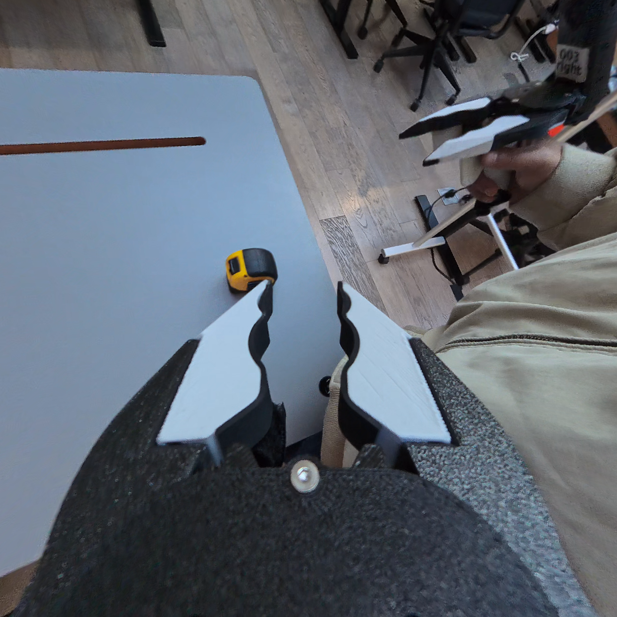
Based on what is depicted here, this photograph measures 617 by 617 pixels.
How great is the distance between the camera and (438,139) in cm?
33.1

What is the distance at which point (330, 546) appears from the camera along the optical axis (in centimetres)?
4.3

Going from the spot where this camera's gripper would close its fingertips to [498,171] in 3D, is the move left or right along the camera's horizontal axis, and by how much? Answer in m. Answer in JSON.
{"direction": "right", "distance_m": 0.237}

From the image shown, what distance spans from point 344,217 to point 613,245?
51.44 inches

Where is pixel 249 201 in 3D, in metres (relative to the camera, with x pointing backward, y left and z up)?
(-0.507, 0.115, 0.209)

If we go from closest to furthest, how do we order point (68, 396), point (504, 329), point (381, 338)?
point (381, 338) → point (504, 329) → point (68, 396)

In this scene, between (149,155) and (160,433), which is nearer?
(160,433)

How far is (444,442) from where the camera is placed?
6.2 centimetres

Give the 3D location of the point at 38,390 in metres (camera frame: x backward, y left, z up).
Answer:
(-0.349, 0.364, -0.111)

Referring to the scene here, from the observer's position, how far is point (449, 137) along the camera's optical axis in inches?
12.82

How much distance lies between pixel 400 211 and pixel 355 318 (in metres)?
1.697

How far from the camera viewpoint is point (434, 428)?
0.212ft

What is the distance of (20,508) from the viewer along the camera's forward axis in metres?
0.315

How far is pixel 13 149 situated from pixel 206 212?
308 mm

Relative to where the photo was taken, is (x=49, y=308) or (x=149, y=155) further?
(x=149, y=155)

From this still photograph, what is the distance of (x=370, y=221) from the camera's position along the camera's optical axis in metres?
1.515

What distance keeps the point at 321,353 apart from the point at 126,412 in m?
0.410

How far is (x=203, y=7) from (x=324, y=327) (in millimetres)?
2302

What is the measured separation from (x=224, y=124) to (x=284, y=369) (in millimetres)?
511

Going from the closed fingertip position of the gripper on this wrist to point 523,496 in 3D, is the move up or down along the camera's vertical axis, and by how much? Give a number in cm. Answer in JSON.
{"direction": "down", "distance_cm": 5.2}

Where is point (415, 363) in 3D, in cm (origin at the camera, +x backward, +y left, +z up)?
(-8.3, -3.4, -1.8)

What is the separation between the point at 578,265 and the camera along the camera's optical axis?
24.4 centimetres

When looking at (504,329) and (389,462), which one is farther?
(504,329)

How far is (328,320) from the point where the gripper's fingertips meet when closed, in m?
0.340

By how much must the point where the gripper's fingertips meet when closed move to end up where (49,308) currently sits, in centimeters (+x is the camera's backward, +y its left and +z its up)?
(-22.3, 37.7, -1.5)

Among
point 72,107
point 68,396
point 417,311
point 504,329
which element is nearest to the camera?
point 504,329

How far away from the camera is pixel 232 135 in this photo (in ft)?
1.757
